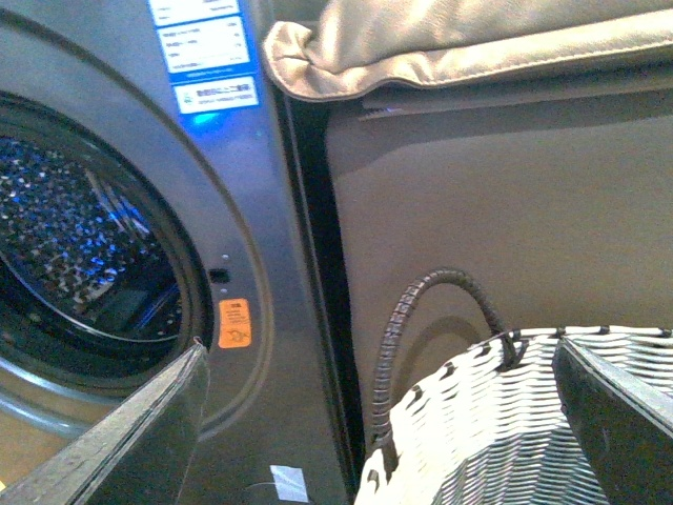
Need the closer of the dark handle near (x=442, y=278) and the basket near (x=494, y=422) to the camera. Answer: The dark handle.
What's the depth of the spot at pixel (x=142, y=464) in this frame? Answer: 7.3 cm.
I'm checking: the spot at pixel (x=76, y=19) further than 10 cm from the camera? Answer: Yes.
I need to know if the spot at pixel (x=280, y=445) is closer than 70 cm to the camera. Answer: Yes.
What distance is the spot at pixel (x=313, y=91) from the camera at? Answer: 28.3 cm.
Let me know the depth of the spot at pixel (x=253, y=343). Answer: 44.7 cm.
